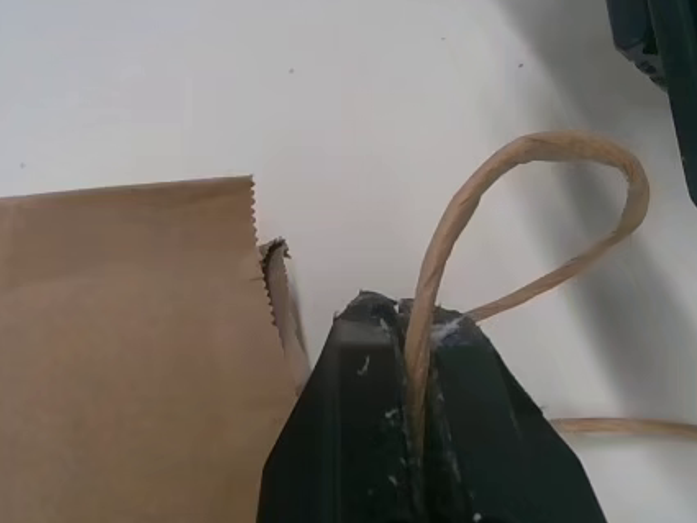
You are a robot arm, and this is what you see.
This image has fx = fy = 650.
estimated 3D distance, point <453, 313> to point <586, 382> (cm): 10.0
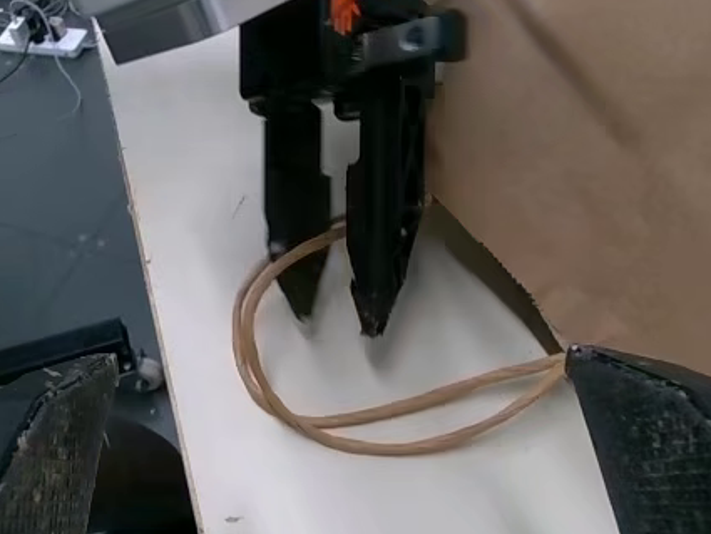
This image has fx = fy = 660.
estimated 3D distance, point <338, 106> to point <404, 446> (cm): 11.1
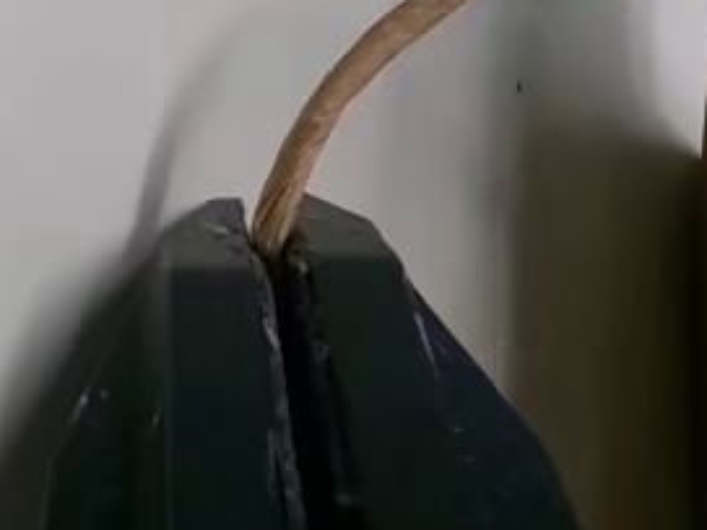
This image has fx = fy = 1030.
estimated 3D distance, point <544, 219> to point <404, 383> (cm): 9.9
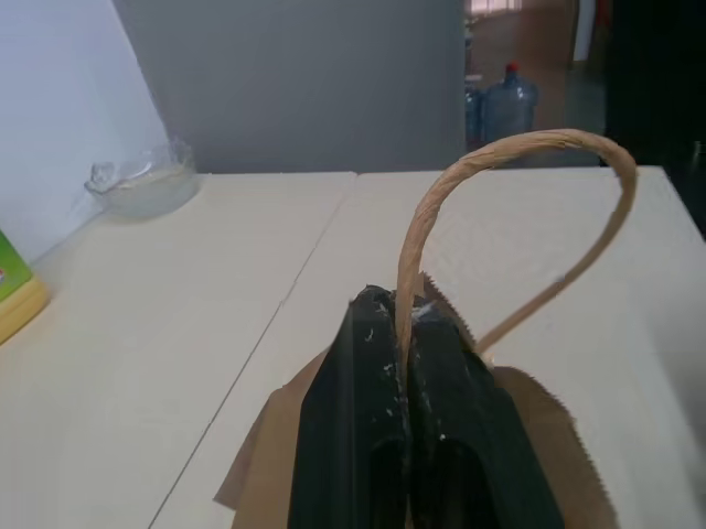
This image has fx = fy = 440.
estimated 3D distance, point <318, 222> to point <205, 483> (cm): 33.1
